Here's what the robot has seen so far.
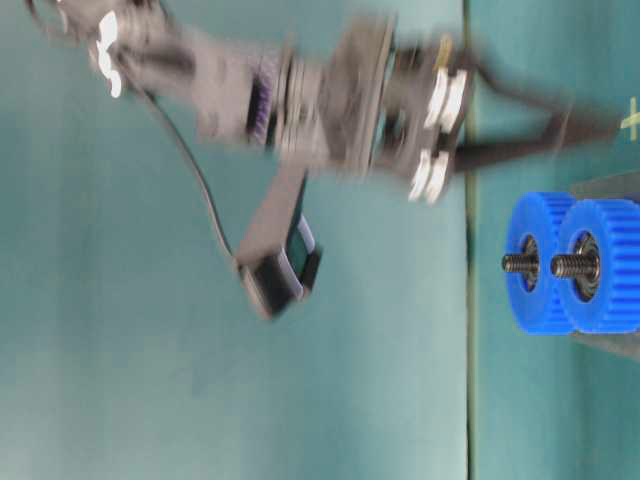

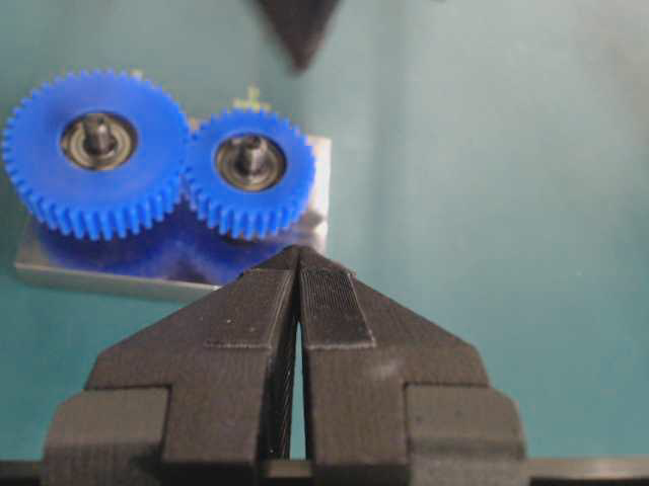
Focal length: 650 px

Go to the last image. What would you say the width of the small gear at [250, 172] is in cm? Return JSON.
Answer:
{"estimate_cm": 5.9}
